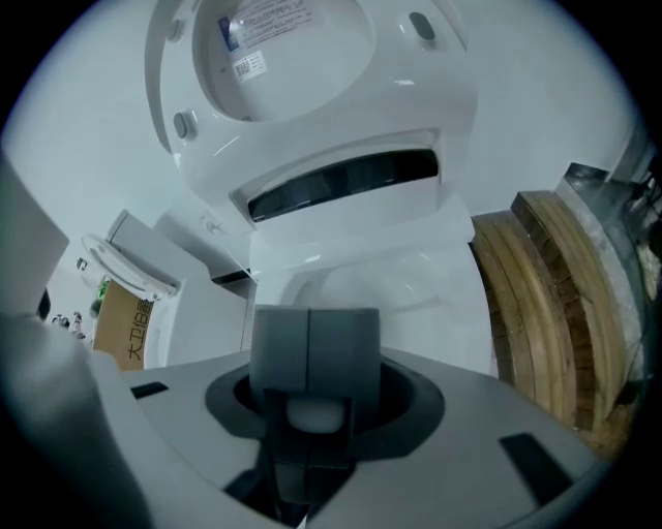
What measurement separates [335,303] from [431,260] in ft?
0.801

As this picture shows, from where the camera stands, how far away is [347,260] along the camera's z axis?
246mm

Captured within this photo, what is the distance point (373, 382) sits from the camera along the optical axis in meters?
0.063

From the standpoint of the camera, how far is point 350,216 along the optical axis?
0.213 meters

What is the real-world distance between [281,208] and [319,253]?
0.091 metres

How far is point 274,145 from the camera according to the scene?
0.148 meters

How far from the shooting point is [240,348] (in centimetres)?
70.0

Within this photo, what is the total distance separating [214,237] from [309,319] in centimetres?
70.7

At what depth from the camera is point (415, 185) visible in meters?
0.179

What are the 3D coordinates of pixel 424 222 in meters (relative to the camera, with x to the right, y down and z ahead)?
(0.145, -0.066, 0.207)

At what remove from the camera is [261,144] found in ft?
0.476

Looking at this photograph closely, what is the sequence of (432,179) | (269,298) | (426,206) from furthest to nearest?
1. (269,298)
2. (426,206)
3. (432,179)

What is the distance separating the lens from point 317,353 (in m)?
0.066

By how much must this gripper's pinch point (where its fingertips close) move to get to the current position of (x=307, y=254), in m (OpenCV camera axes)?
(-0.026, -0.073, 0.150)

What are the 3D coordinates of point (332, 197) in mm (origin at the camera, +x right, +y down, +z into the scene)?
(7, -93, 200)

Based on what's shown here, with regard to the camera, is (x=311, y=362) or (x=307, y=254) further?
(x=307, y=254)

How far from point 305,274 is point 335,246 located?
0.300 feet

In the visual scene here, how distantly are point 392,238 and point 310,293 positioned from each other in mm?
224

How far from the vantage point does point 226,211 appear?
0.225 metres

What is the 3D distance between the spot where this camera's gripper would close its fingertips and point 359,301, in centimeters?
29.9

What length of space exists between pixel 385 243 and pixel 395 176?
0.311 feet

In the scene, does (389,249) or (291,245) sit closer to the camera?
(389,249)

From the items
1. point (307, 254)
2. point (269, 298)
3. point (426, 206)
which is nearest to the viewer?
point (426, 206)

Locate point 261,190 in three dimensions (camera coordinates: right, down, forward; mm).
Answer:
(-106, -123, 226)

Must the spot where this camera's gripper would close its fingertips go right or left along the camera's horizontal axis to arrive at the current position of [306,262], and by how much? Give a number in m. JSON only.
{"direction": "left", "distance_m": 0.028}

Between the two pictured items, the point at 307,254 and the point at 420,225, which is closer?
the point at 420,225

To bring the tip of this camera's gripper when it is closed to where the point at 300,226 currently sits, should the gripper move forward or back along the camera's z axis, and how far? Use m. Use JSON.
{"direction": "forward", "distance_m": 0.127}
